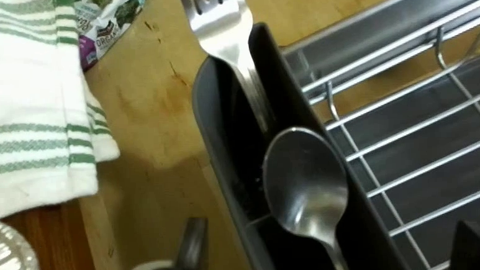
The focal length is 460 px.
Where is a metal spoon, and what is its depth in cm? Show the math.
Pixel: (305, 177)
Edges: (267, 202), (348, 202)
Size in pixels = 348 − 267 = 81 px
True size ≈ 3.5 cm
Depth = focal length × true size ÷ size in pixels = 460 × 3.5 ÷ 81 = 19.9 cm
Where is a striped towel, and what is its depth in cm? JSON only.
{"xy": [14, 84], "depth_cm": 27.3}
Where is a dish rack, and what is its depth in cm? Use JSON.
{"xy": [468, 208], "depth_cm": 28.6}
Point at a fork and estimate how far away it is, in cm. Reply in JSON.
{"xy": [226, 28], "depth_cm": 23.3}
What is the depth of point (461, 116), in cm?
31.3
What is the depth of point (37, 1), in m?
0.331
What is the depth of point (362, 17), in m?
0.280
